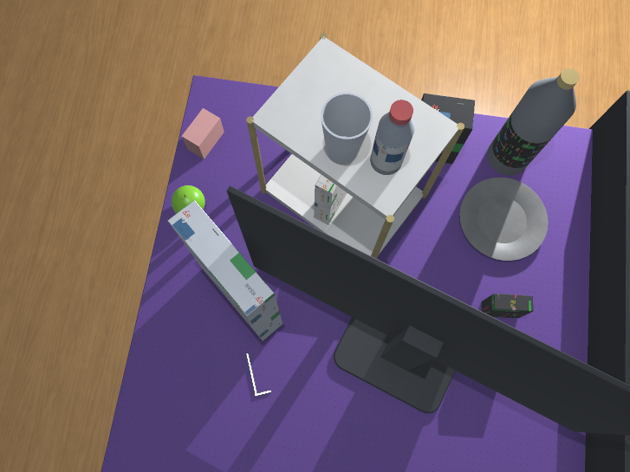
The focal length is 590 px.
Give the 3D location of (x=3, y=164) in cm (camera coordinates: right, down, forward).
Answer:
(-108.9, -24.8, 206.1)

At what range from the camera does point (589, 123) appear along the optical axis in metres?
2.133

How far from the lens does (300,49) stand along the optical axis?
220.7 cm

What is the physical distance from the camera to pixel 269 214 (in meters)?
0.714

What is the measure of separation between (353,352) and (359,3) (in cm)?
158.4

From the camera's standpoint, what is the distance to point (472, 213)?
121.9cm

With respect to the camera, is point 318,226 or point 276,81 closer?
point 318,226

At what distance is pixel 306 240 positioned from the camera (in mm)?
740

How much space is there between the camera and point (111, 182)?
2.047 meters

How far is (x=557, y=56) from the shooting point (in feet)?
7.252

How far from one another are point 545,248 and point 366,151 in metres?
0.505

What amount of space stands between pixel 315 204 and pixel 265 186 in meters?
0.138

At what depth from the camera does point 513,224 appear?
1.218 metres

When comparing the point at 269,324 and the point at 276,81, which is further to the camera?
the point at 276,81

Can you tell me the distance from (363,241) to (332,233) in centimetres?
6.4

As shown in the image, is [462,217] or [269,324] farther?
[462,217]

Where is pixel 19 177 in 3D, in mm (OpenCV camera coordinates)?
(-1025, -204, 2048)

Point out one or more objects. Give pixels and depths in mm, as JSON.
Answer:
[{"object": "box", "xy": [228, 269], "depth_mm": 871}, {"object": "bottle", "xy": [392, 138], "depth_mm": 803}]
